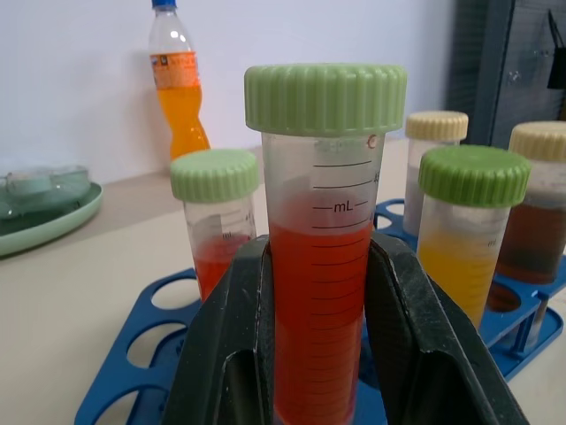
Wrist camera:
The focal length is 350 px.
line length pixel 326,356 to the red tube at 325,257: 3.0 centimeters
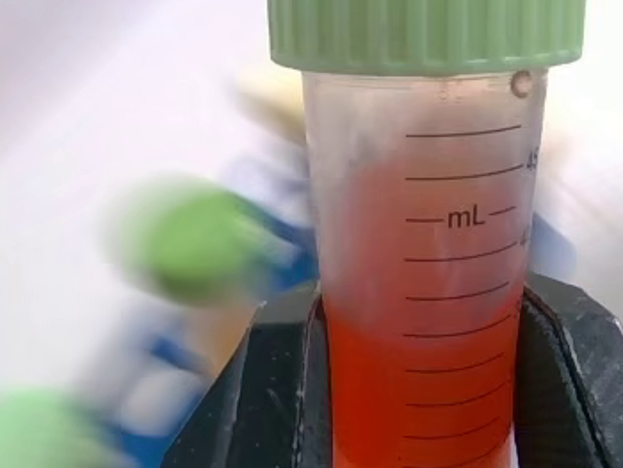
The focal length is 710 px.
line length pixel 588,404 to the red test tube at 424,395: 2.1 centimeters
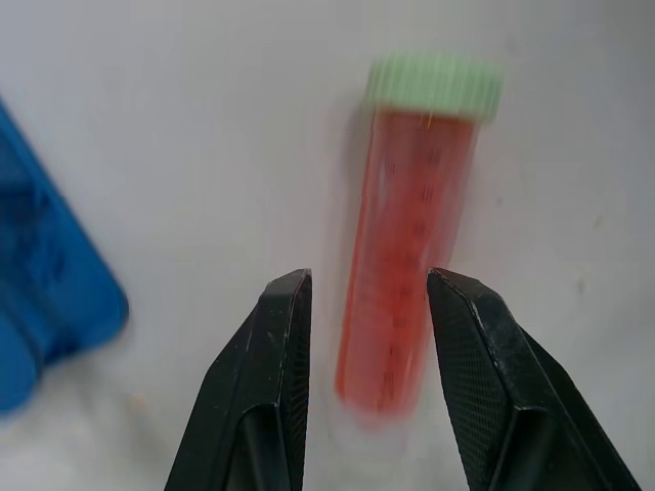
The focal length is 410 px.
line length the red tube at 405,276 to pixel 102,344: 10.9 centimeters
